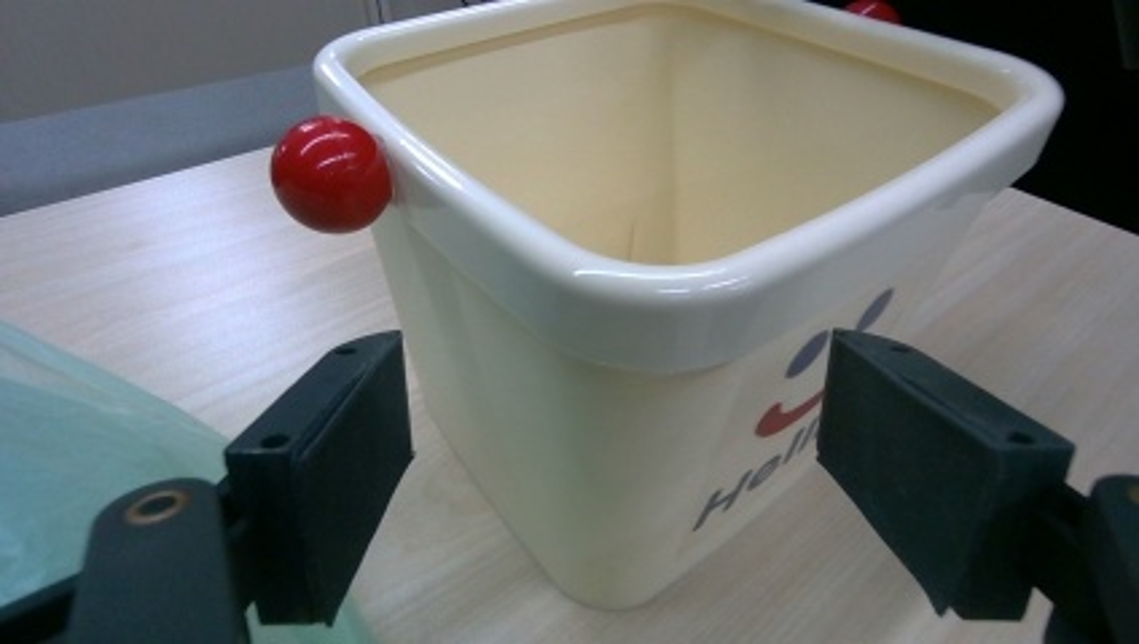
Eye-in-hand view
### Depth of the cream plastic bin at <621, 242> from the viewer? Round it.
26 centimetres

